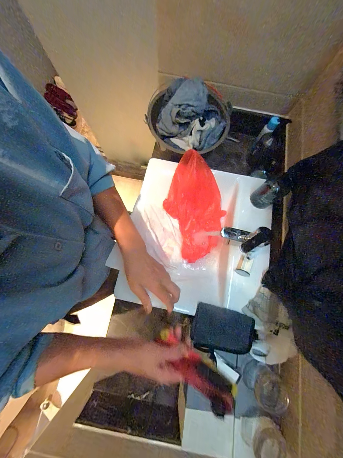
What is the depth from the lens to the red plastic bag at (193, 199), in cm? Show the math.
Edge pixels: (181, 158), (214, 248)
True size across the line of sight: about 29.0 cm
Size in the image = sqrt((214 - 181)^2 + (248 - 158)^2) = 96 px
Focal length: about 160 px
Depth = focal length * true size / size in the image = 160 * 29.0 / 96 = 48.3 cm
